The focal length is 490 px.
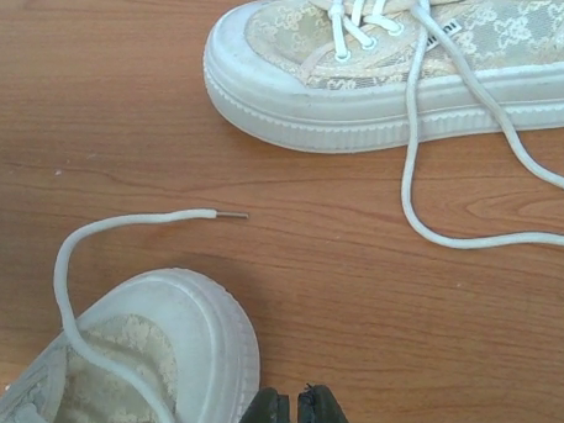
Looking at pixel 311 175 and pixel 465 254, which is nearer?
pixel 465 254

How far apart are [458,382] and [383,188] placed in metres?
0.11

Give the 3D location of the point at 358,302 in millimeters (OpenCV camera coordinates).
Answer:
(39, 47, 245)

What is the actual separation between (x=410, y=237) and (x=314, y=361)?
8.4cm

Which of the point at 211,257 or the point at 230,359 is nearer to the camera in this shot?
the point at 230,359

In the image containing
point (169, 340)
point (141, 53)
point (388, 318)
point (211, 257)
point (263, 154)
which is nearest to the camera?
point (169, 340)

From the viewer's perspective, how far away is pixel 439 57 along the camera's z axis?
0.25 metres

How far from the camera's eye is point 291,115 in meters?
0.28

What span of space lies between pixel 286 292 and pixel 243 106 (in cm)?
11.1

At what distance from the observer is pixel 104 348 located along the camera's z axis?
0.687ft

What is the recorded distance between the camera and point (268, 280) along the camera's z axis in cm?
26.0

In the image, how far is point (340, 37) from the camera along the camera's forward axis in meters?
0.27

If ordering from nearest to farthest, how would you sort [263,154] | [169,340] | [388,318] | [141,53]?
[169,340] → [388,318] → [263,154] → [141,53]

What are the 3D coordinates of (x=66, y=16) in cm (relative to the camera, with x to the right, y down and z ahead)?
(-18.1, -16.3, 41.4)

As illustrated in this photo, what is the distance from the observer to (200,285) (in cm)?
21.6

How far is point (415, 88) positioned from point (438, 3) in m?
0.05

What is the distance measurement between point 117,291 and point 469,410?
0.17m

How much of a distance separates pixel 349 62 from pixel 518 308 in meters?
0.15

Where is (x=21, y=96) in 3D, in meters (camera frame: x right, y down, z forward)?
(-0.197, -0.087, 0.371)

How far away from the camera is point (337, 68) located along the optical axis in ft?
0.87

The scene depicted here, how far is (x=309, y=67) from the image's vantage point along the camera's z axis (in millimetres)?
269

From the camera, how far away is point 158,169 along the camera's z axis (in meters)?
0.31
